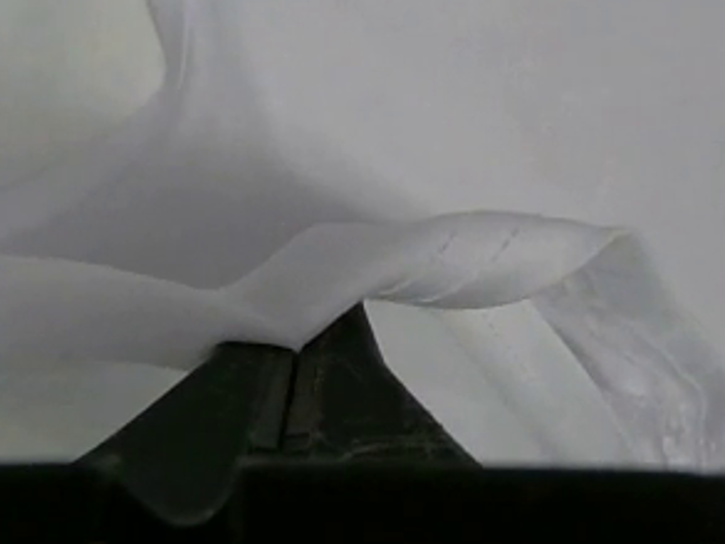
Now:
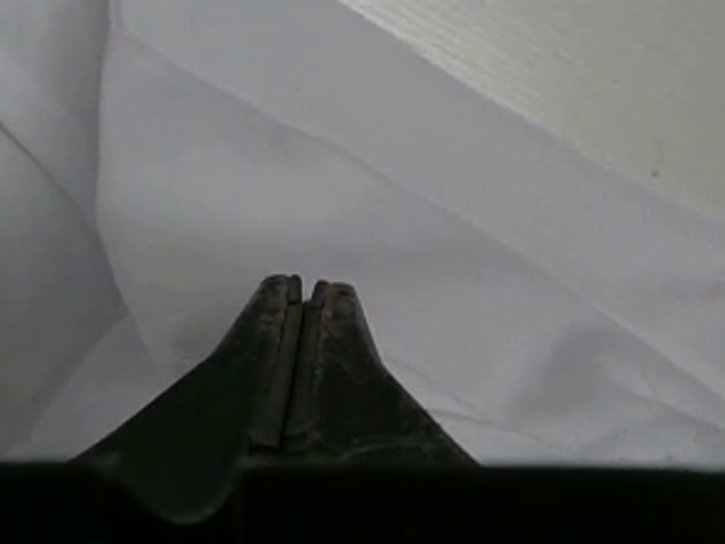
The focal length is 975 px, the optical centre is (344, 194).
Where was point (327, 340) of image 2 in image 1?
on the gripper
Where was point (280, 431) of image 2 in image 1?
on the gripper
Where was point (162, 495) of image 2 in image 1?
on the gripper
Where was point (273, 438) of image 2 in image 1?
on the gripper
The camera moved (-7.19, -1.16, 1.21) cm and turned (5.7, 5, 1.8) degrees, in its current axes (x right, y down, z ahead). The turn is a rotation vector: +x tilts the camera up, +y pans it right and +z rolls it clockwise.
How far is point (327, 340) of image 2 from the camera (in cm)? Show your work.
In image 1: it moves with the camera, so can't triangulate
Depth by eye ~ 11.5 cm
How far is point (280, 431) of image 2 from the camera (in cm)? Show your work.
In image 1: it moves with the camera, so can't triangulate
Depth by eye ~ 8.8 cm
